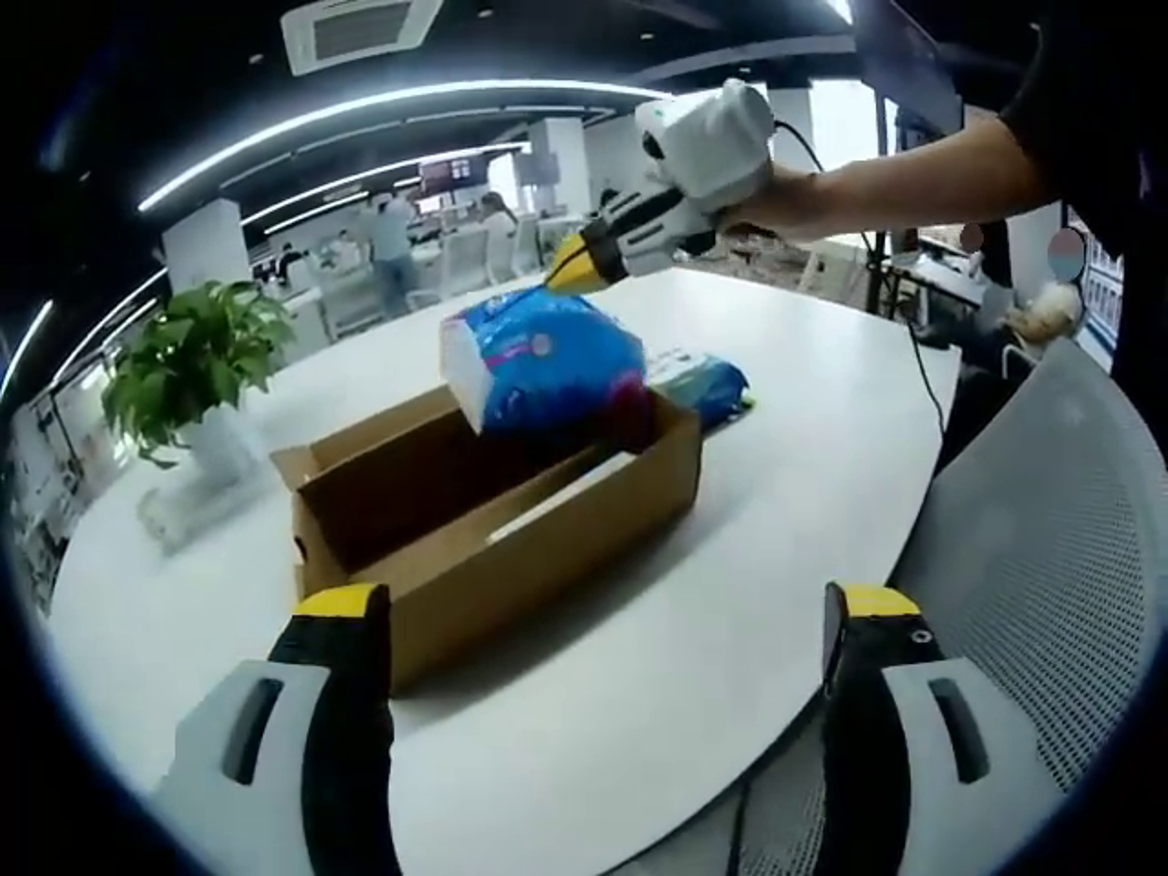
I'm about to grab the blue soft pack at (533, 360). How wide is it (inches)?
3.9

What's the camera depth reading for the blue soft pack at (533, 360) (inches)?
9.8

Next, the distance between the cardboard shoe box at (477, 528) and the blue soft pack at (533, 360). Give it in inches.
6.2

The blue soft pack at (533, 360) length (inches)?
5.9

